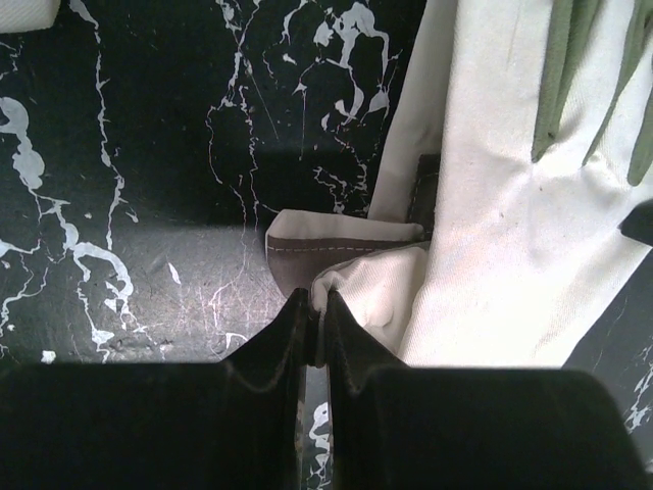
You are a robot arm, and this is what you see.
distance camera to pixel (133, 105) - 13.3 centimeters.
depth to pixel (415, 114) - 15.0 centimeters.
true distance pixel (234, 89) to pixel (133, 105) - 3.4 centimeters.
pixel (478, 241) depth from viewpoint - 13.5 centimeters.
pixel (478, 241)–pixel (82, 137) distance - 13.7 centimeters.
